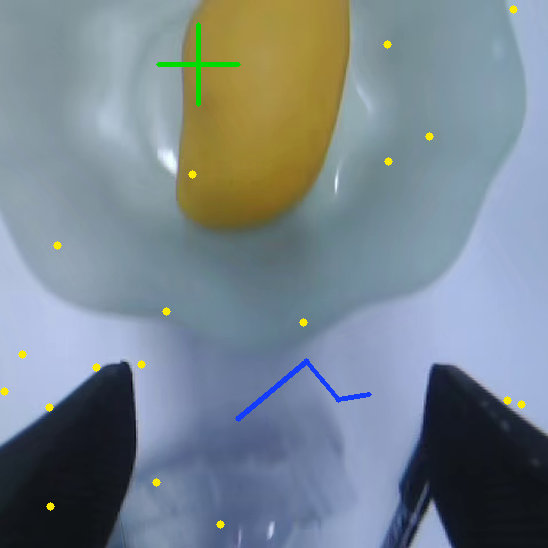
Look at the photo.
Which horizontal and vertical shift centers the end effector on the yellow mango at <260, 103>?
0.2 inches left, 2.1 inches up
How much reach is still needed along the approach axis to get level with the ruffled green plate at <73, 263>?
approximately 4.8 inches
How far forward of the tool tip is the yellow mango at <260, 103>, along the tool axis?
approximately 3.6 inches
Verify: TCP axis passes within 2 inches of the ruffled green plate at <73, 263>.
no
